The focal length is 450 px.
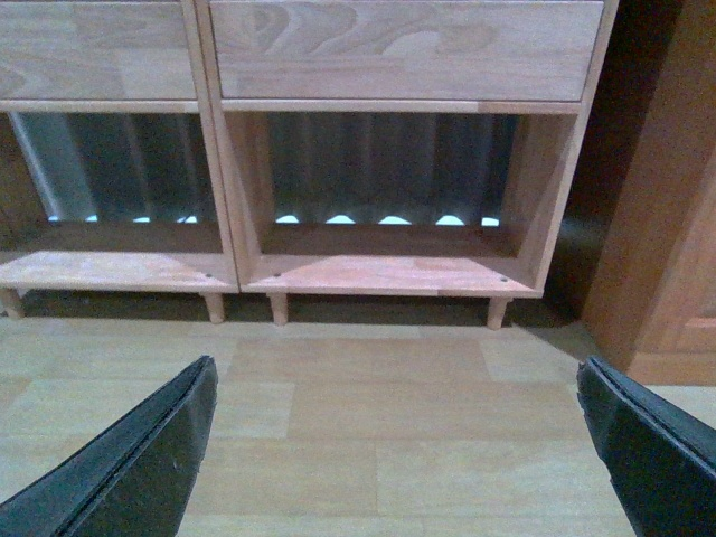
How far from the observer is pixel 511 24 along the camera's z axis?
622mm

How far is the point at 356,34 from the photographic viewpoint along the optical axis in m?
0.635

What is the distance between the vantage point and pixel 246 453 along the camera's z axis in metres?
0.690

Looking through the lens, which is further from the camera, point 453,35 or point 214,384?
point 453,35

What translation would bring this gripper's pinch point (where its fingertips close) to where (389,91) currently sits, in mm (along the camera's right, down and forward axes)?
(41, -301, 579)

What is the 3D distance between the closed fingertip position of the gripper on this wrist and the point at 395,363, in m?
0.781

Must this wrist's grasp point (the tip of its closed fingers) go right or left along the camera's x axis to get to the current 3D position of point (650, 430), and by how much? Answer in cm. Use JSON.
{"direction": "right", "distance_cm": 4.4}

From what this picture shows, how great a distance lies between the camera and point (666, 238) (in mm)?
698

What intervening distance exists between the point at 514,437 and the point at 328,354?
1.211ft

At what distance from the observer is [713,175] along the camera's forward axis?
2.017 ft

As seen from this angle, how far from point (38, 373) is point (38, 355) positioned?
0.187 ft

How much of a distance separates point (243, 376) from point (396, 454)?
32.2 cm

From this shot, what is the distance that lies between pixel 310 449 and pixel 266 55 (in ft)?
1.993

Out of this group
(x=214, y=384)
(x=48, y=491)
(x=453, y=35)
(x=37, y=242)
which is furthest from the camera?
(x=37, y=242)

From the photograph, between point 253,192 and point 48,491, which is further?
point 253,192

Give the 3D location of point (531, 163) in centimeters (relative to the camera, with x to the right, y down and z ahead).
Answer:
(34.2, -21.5, 87.2)

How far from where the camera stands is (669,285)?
707 mm

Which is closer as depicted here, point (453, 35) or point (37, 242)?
point (453, 35)

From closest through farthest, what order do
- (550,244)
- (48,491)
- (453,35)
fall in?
1. (48,491)
2. (453,35)
3. (550,244)

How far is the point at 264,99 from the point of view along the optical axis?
2.305 ft

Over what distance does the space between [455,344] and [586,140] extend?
48.5 centimetres

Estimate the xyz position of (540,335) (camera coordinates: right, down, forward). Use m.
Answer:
(0.383, 0.129, 0.930)

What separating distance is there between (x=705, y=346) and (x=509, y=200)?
17.90 inches

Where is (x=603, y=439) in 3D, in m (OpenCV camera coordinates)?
(0.051, 0.034, 0.091)

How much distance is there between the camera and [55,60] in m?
0.668

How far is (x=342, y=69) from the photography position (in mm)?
665

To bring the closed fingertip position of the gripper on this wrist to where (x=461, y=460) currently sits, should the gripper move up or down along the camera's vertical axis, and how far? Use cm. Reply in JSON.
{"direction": "down", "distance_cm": 26.5}
